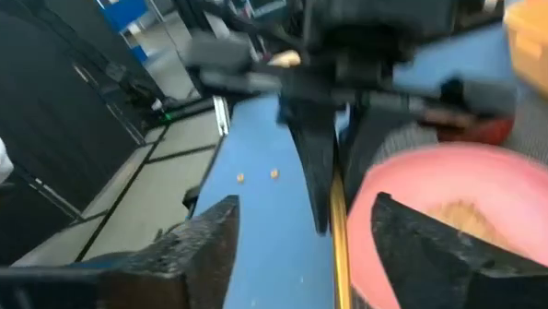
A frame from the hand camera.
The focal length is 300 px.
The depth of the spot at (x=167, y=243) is 69 mm.
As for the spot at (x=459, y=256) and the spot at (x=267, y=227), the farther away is the spot at (x=267, y=227).
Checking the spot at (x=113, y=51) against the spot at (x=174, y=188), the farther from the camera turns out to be the spot at (x=113, y=51).
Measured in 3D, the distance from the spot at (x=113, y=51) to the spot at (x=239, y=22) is 2591 mm.
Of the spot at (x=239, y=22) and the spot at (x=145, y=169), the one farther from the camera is the spot at (x=145, y=169).
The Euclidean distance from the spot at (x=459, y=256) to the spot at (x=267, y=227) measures 321 mm.
